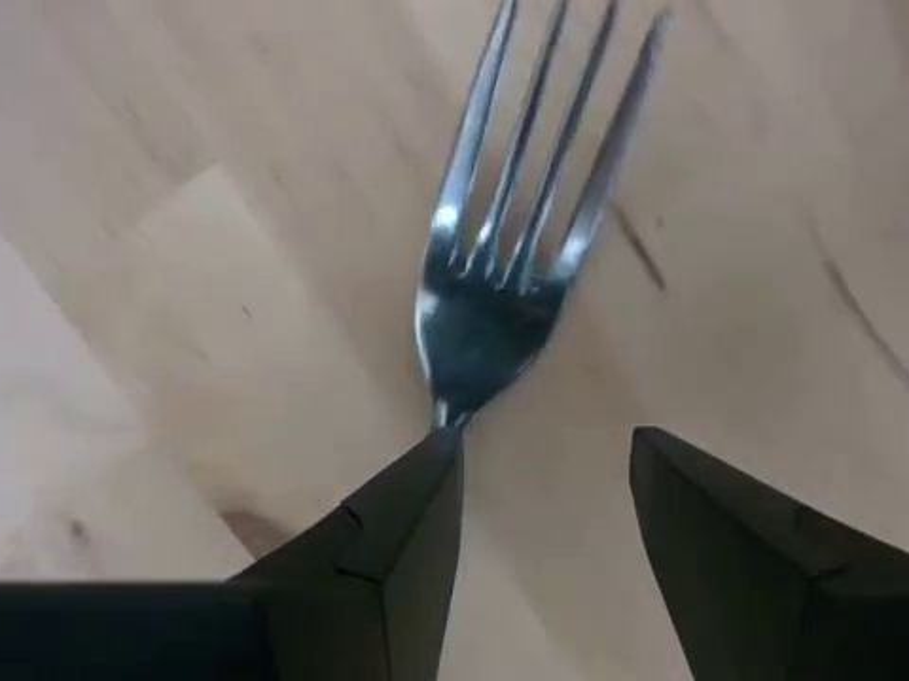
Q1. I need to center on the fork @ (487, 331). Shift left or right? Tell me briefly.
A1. Left, as far as I can tell.

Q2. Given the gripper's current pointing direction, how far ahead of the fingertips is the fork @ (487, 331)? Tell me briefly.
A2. Around 1.6 cm to go.

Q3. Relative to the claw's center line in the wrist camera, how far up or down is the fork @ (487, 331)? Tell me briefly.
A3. 1.7 cm up relative to the gripper axis.

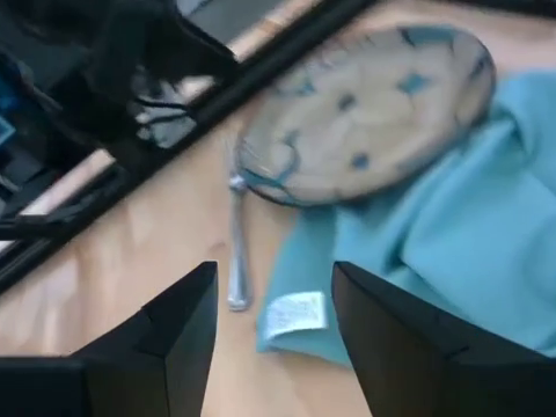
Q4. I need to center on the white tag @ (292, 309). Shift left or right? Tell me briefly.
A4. Right, as far as I can tell.

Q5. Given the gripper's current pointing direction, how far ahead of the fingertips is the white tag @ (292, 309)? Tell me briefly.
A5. Around 9.4 cm to go.

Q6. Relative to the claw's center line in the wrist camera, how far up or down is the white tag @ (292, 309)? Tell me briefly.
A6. 7.8 cm down relative to the gripper axis.

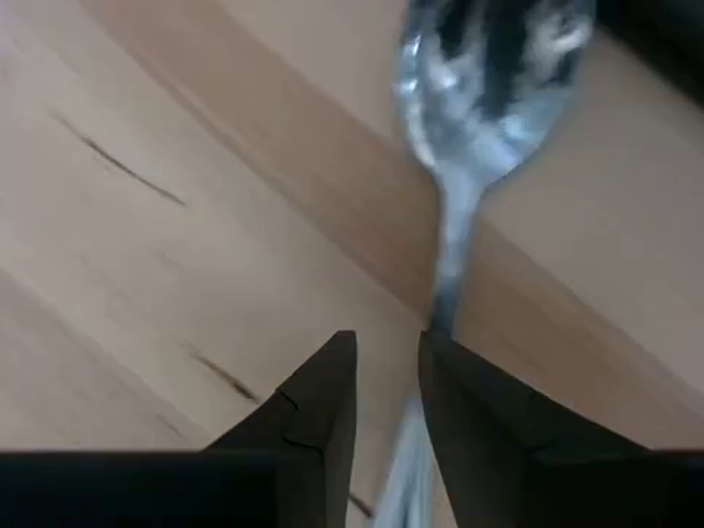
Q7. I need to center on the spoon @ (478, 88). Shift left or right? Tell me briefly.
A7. Right, as far as I can tell.

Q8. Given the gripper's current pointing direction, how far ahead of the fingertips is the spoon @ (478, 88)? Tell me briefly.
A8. Around 2.3 cm to go.

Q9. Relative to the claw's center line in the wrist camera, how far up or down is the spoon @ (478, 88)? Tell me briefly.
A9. 5.6 cm up relative to the gripper axis.

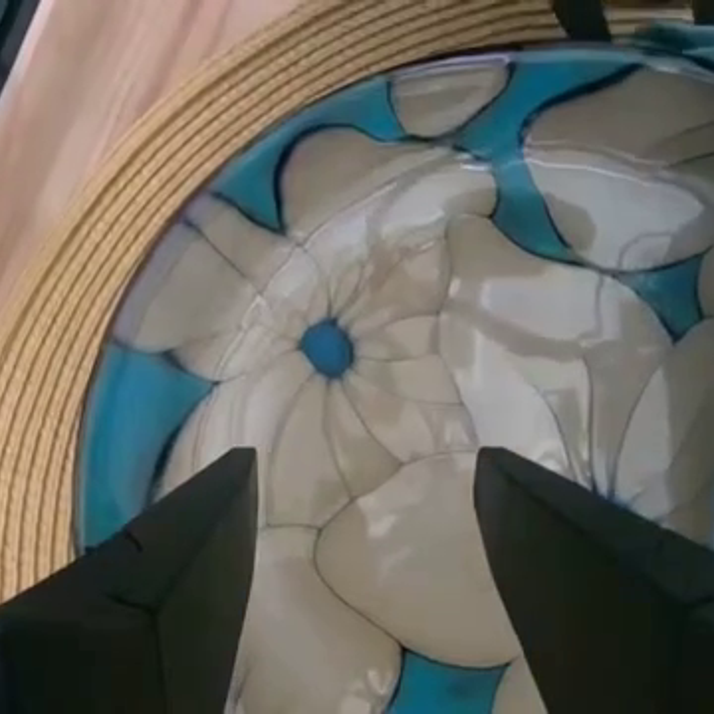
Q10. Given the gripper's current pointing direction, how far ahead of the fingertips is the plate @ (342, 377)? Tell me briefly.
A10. Around 5.8 cm to go.

